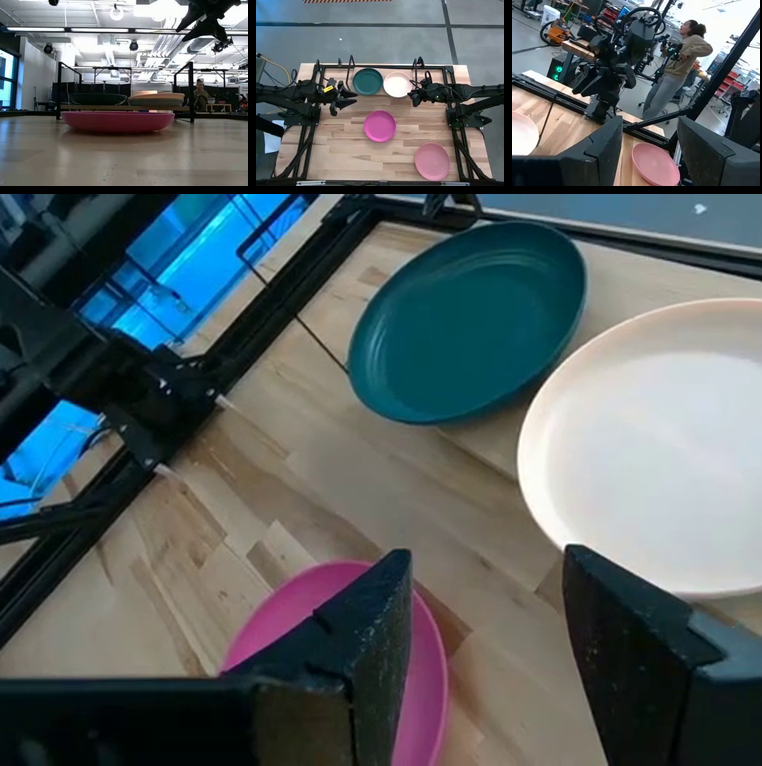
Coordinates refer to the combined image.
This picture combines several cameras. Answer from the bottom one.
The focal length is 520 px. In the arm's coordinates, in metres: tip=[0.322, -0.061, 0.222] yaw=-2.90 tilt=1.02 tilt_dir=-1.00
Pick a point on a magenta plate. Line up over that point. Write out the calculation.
Magenta plate: at (426, 692)
Spot straight below the gripper: (658, 723)
Offset right in the image: about -0.139 m
Offset up in the image: about 0.026 m
Image right, in the arm's axes = (cos(yaw), sin(yaw)) = (cos(-2.90), sin(-2.90)) = (-0.971, -0.239)
Image up, in the arm's axes = (-sin(yaw), cos(yaw)) = (0.239, -0.971)
Move = offset right * image right + offset up * image up = -0.139 * (-0.971, -0.239) + 0.026 * (0.239, -0.971) = (0.141, 0.008) m
New position = tip + move = (0.322, -0.061) + (0.141, 0.008) = (0.463, -0.053) m
Length of the move = sqrt(0.141^2 + 0.008^2) = 0.141 m
Lined up before the move (within 0.02 m)? 0.141 >= 0.02, so no
